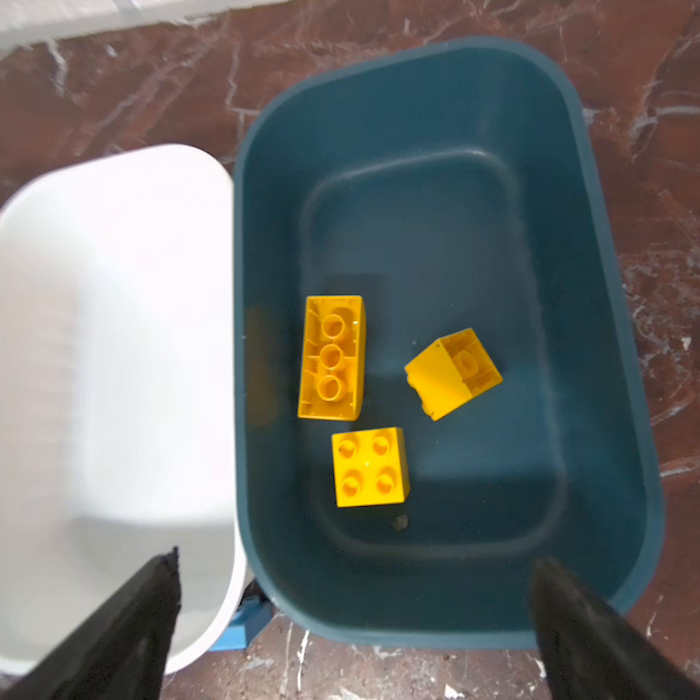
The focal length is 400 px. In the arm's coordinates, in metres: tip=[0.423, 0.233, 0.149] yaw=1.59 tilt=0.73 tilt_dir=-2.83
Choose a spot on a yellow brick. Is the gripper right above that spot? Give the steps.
Yellow brick: pixel (369, 457)
Where the gripper would land: (405, 501)
Gap right in the picture ≈ -0.012 m
Gap up in the picture ≈ 0.022 m
Picture right, in the arm's axes = (cos(yaw), sin(yaw)) = (cos(1.59), sin(1.59)) = (-0.019, 1.000)
Picture up, in the arm's axes = (-sin(yaw), cos(yaw)) = (-1.000, -0.019)
Move = gap right * picture right + gap up * picture up = -0.012 * (-0.019, 1.000) + 0.022 * (-1.000, -0.019) = (-0.022, -0.012) m
Goal = tip + move = (0.423, 0.233) + (-0.022, -0.012) = (0.401, 0.221) m
Distance to move = sqrt((-0.022)^2 + (-0.012)^2) = 0.025 m
Lined up (within 0.02 m)? 0.025 >= 0.02, so no
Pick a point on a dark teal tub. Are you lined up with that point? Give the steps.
Dark teal tub: pixel (421, 191)
Where the gripper would land: (405, 501)
Gap right in the picture ≈ 0.016 m
Gap up in the picture ≈ 0.171 m
Picture right, in the arm's axes = (cos(yaw), sin(yaw)) = (cos(1.59), sin(1.59)) = (-0.019, 1.000)
Picture up, in the arm's axes = (-sin(yaw), cos(yaw)) = (-1.000, -0.019)
Move = gap right * picture right + gap up * picture up = 0.016 * (-0.019, 1.000) + 0.171 * (-1.000, -0.019) = (-0.171, 0.013) m
Goal = tip + move = (0.423, 0.233) + (-0.171, 0.013) = (0.252, 0.246) m
Distance to move = sqrt((-0.171)^2 + 0.013^2) = 0.171 m
Lined up (within 0.02 m)? 0.171 >= 0.02, so no
